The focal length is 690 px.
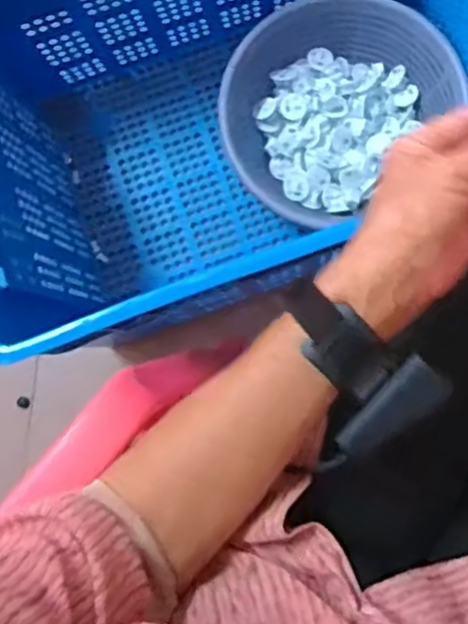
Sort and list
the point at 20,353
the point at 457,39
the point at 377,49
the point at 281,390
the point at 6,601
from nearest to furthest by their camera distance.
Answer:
1. the point at 6,601
2. the point at 281,390
3. the point at 20,353
4. the point at 457,39
5. the point at 377,49

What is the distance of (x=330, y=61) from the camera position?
0.87 m

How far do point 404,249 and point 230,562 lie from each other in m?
0.21

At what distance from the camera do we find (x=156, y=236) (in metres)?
0.93

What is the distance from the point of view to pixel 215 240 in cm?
91.9

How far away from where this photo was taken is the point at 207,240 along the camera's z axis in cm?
92.0

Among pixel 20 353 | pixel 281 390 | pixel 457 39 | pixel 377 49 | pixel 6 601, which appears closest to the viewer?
pixel 6 601

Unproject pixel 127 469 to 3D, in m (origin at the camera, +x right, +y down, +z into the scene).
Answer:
(-0.055, 0.081, 0.391)

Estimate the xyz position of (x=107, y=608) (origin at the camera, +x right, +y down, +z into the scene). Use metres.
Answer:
(-0.057, 0.135, 0.351)

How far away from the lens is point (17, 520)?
37.5 cm

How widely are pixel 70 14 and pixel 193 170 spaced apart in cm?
24.8

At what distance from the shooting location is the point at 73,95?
938 millimetres

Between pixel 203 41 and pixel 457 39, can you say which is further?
pixel 203 41

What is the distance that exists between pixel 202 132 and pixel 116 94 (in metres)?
0.14

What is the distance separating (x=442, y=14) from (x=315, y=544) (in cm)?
65.8

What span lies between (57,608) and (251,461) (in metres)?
0.11

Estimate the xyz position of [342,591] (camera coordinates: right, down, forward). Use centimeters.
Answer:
(6.3, 15.4, 40.9)

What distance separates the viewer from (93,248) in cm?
92.3

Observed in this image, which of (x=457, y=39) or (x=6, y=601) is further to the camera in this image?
(x=457, y=39)

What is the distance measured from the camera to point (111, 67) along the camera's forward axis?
920 millimetres

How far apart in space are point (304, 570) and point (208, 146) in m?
0.63

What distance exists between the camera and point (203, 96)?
0.93 metres

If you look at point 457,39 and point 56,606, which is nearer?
point 56,606
